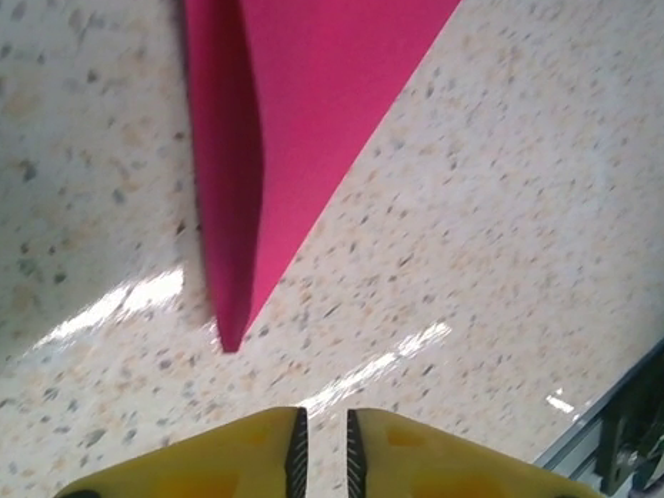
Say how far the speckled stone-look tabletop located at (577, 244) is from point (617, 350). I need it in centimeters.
10.8 centimeters.
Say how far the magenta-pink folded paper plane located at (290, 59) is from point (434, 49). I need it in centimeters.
5.3 centimeters.
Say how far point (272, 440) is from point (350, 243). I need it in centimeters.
8.4 centimeters.
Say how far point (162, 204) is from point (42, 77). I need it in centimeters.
3.3 centimeters.
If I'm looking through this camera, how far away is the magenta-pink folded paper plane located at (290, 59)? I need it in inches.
4.9 inches.
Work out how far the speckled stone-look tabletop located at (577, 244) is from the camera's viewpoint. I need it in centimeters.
25.3 centimeters.
